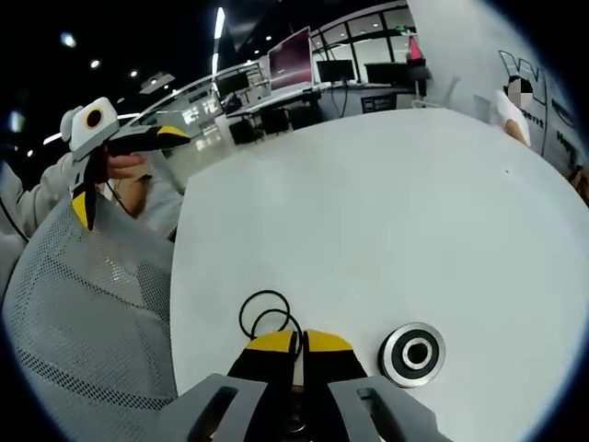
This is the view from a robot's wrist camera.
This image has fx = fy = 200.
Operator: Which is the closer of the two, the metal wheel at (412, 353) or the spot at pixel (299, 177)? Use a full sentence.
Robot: Of the metal wheel at (412, 353) and the spot at pixel (299, 177), nearest the camera position is the metal wheel at (412, 353).
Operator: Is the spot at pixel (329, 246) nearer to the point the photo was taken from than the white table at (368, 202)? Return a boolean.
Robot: true
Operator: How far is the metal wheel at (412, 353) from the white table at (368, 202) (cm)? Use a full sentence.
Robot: The distance from the metal wheel at (412, 353) to the white table at (368, 202) is 16.8 centimetres.
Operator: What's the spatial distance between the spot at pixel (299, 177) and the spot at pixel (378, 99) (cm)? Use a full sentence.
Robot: distance from the spot at pixel (299, 177) to the spot at pixel (378, 99) is roughly 201.6 centimetres
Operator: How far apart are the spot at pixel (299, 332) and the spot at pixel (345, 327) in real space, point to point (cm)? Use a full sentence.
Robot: The distance from the spot at pixel (299, 332) to the spot at pixel (345, 327) is 3.3 centimetres.
